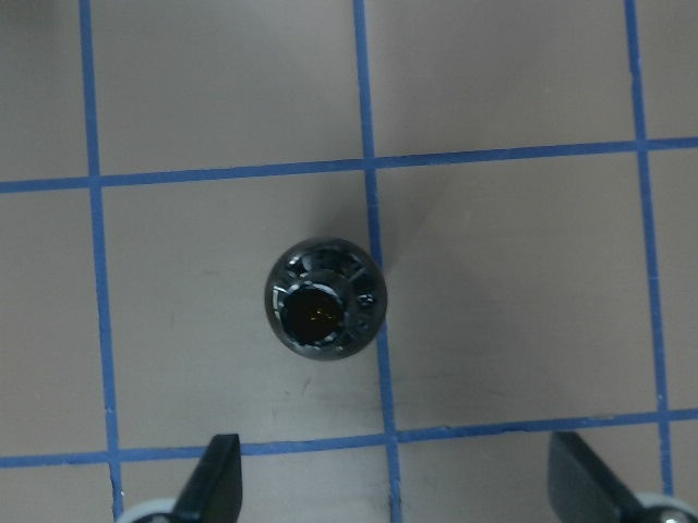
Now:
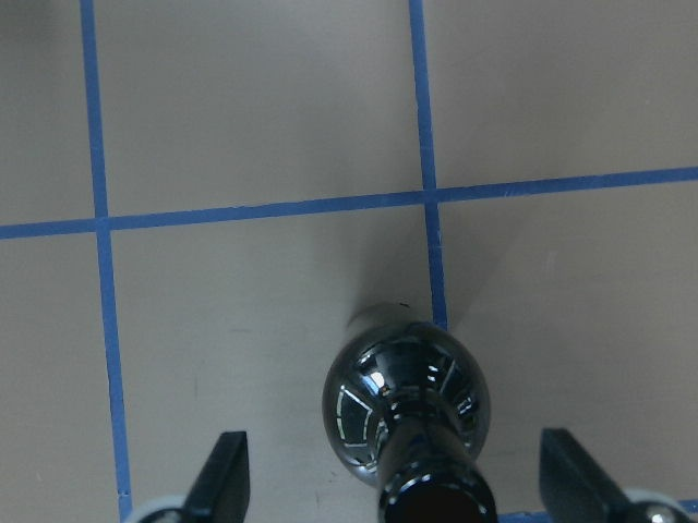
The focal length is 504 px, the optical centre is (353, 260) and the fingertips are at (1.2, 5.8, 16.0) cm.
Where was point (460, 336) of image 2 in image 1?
[392, 279]
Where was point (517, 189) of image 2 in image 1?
[440, 159]
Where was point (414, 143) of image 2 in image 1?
[357, 119]
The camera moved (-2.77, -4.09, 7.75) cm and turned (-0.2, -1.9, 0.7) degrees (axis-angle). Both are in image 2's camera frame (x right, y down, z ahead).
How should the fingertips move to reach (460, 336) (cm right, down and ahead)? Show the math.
Same point in image 1: (392, 279)
Lens distortion: small
Without the rotation = (392, 279) rotated by (0.2, 1.9, -0.7) degrees = (409, 277)
Disparity in y = 277 − 336 = -59 px
Pixels from centre = 277 − 260 = 17 px
Depth = (focal length × move down − pixels from centre × move ahead) / disparity = (504 × (-4.09) − 17 × 7.75) / (-59) = (-2061.36 − 131.75) / (-59) = -2193.11 / (-59) = 37.2 cm
Right of the camera = (x − centre x) × depth / focal length = (460 − 353) × 37.2 / 504 = 7.9 cm
Down from the camera = (y − centre y) × depth / focal length = (336 − 260) × 37.2 / 504 = 5.6 cm
From the fingertips = (right, down, depth) − fingertips = (7.9, 5.6, 37.2) − (1.2, 5.8, 16.0) = (6.7, -0.2, 21.2) cm
Between the fingers? no
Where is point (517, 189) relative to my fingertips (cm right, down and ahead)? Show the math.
Same point in image 1: (440, 159)
Lens distortion: small
Without the rotation = (440, 159) rotated by (0.2, 1.9, -0.7) degrees = (456, 155)
Disparity in x = 456 − 517 = -61 px
Pixels from centre = 456 − 353 = 103 px
Depth = (focal length × move right − pixels from centre × move ahead) / disparity = (504 × (-2.77) − 103 × 7.75) / (-61) = (-1396.08 − 798.25) / (-61) = -2194.33 / (-61) = 36.0 cm
Right of the camera = (x − centre x) × depth / focal length = (517 − 353) × 36.0 / 504 = 11.7 cm
Down from the camera = (y − centre y) × depth / focal length = (189 − 260) × 36.0 / 504 = -5.1 cm
From the fingertips = (right, down, depth) − fingertips = (11.7, -5.1, 36.0) − (1.2, 5.8, 16.0) = (10.5, -10.9, 20.0) cm
Between the fingers? no
